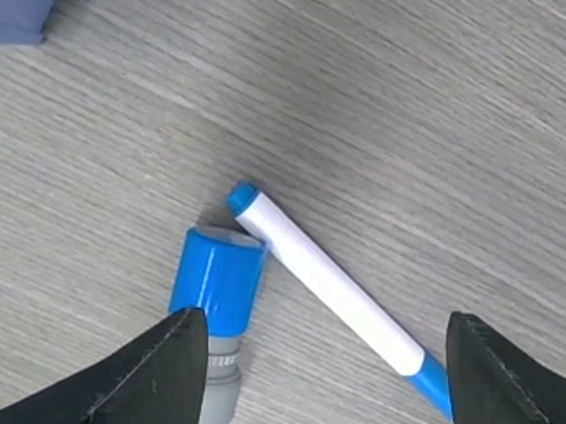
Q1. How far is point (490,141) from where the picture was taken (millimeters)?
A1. 238 mm or so.

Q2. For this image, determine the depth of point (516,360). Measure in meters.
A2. Its depth is about 0.11 m.

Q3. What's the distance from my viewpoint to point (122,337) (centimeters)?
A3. The camera is 25 cm from point (122,337).

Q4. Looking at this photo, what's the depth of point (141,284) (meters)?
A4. 0.25 m or so.

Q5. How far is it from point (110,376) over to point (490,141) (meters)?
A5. Just about 0.18 m.

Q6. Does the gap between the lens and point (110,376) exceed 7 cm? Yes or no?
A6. yes

